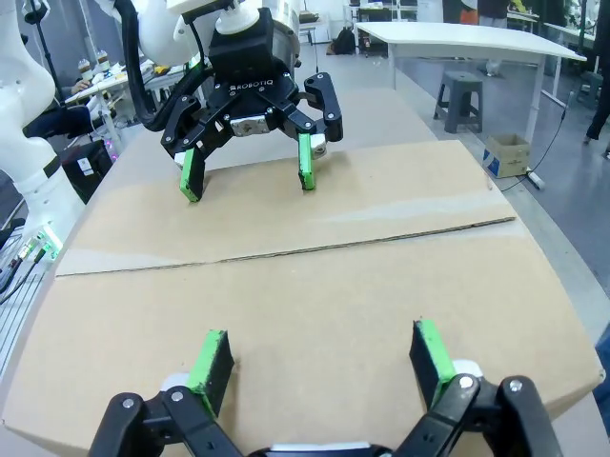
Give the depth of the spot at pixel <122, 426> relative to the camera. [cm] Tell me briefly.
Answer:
7.7 cm.
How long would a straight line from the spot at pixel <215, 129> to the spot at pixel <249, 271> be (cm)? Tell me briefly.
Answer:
Close to 14.4 cm.
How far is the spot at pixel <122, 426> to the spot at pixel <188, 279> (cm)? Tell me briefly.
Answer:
About 12.0 cm.
